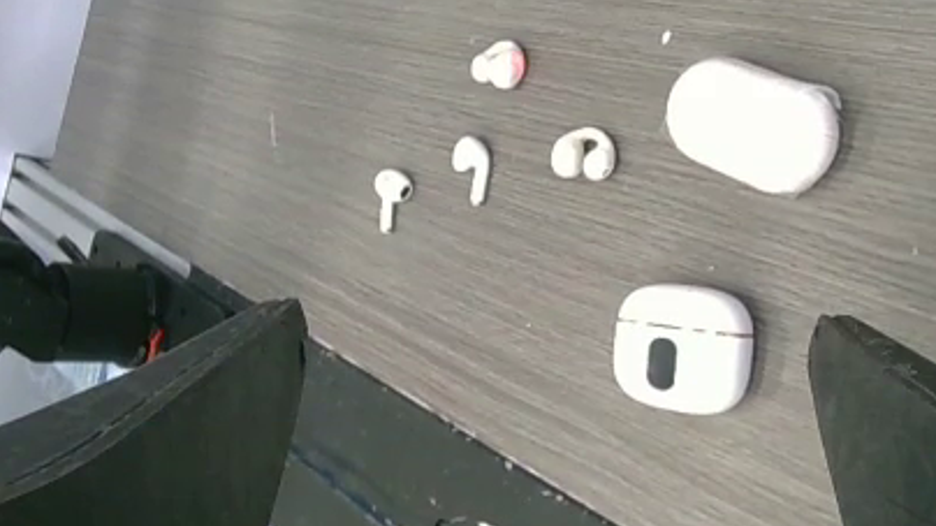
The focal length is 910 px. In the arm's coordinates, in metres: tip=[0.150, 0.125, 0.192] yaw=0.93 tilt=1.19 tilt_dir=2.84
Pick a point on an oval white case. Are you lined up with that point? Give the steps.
Oval white case: at (754, 123)
Going straight down, the gripper lands at: (927, 358)
Offset right in the picture ≈ -0.044 m
Offset up in the picture ≈ 0.079 m
Picture right, in the arm's axes = (cos(yaw), sin(yaw)) = (cos(0.93), sin(0.93)) = (0.598, 0.802)
Picture up, in the arm's axes = (-sin(yaw), cos(yaw)) = (-0.802, 0.598)
Move = offset right × picture right + offset up × picture up = -0.044 × (0.598, 0.802) + 0.079 × (-0.802, 0.598) = (-0.090, 0.012) m
Goal = tip + move = (0.150, 0.125) + (-0.090, 0.012) = (0.060, 0.137) m
Length of the move = √((-0.090)² + 0.012²) = 0.091 m
Lined up (within 0.02 m)? 0.091 ≥ 0.02, so no
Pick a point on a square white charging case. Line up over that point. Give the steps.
Square white charging case: at (684, 346)
Going straight down, the gripper lands at: (927, 358)
Offset right in the picture ≈ -0.075 m
Offset up in the picture ≈ 0.005 m
Picture right, in the arm's axes = (cos(yaw), sin(yaw)) = (cos(0.93), sin(0.93)) = (0.598, 0.802)
Picture up, in the arm's axes = (-sin(yaw), cos(yaw)) = (-0.802, 0.598)
Move = offset right × picture right + offset up × picture up = -0.075 × (0.598, 0.802) + 0.005 × (-0.802, 0.598) = (-0.049, -0.057) m
Goal = tip + move = (0.150, 0.125) + (-0.049, -0.057) = (0.101, 0.068) m
Length of the move = √((-0.049)² + (-0.057)²) = 0.075 m
Already lined up (within 0.02 m)? 0.075 ≥ 0.02, so no
